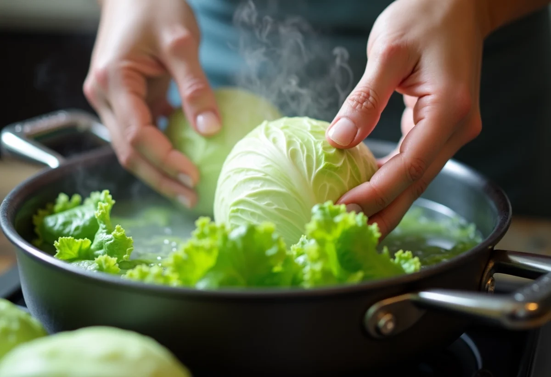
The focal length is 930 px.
the whole cabbage in foreground at (287, 176) z distance from camera: 53.6 centimeters
closest to lens, the spot at pixel (410, 46) or the spot at pixel (264, 51): the spot at pixel (410, 46)
estimated depth of the spot at pixel (245, 173): 55.0 centimeters
the spot at pixel (507, 81) depth: 76.8 centimeters
